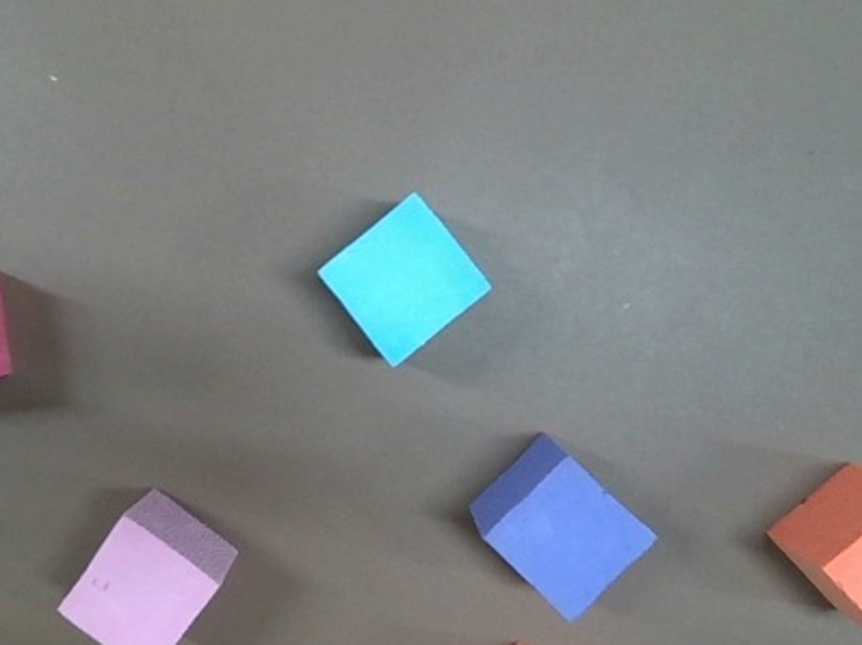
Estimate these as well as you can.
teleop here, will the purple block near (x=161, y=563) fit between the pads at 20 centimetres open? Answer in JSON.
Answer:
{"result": true}
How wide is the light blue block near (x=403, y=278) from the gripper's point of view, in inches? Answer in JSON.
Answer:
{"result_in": 2.4}
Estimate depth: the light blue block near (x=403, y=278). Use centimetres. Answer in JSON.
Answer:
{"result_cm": 39.5}
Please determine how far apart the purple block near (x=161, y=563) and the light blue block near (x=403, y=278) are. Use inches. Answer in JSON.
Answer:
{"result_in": 7.2}
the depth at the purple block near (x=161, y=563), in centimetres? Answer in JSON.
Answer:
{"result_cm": 41.5}
